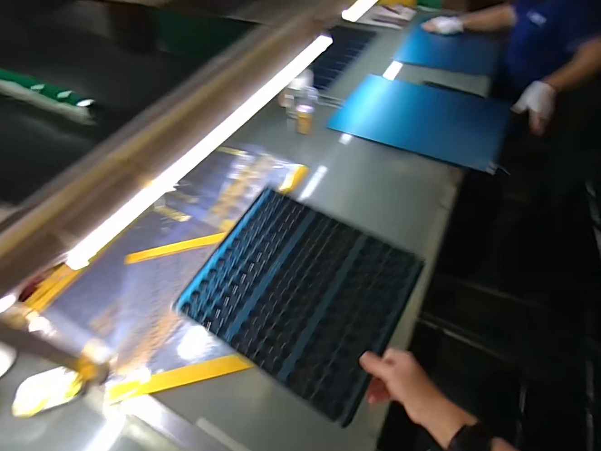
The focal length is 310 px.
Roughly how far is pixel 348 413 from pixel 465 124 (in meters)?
1.015

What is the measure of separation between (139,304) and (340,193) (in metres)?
0.718

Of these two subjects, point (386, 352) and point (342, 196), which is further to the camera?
point (342, 196)

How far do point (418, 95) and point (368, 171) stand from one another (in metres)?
0.414

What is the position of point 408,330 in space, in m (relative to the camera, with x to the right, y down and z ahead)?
(0.224, 0.218, 0.648)

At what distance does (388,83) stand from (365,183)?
1.618ft

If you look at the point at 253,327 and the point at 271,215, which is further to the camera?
the point at 271,215

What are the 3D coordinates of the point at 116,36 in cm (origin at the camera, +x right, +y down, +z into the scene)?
(-88.6, -90.5, 150.0)

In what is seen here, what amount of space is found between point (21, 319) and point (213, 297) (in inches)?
18.88

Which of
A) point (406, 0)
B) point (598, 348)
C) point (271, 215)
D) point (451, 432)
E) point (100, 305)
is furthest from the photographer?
point (406, 0)

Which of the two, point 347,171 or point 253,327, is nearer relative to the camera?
point 253,327

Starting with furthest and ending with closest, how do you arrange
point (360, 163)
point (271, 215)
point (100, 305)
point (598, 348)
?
1. point (360, 163)
2. point (598, 348)
3. point (100, 305)
4. point (271, 215)

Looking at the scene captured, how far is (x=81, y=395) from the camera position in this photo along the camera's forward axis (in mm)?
585

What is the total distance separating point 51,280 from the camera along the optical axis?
2.360 ft

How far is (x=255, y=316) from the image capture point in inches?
21.57

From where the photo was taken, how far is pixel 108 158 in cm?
51.5

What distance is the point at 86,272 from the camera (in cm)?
73.9

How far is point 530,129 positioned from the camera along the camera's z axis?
39.61 inches

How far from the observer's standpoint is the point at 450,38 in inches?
57.42

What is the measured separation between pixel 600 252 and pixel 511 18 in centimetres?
96.4

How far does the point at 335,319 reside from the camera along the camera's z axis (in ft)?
1.773

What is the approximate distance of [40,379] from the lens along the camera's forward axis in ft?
1.909

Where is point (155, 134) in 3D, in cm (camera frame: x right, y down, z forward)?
(-26.6, -16.6, 57.2)
